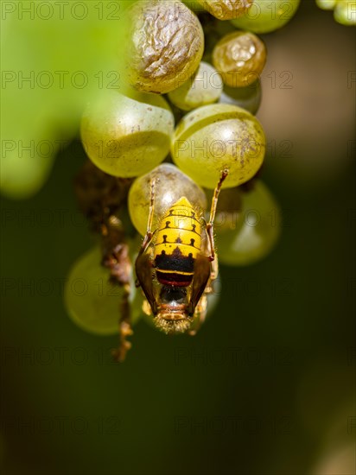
* **the green grape at 219,145 width, estimated:** 0.014 m
* **depth reading for the european hornet at 178,263:** 0.171 m
* **the green grape at 219,145 z-depth:** 0.153 m
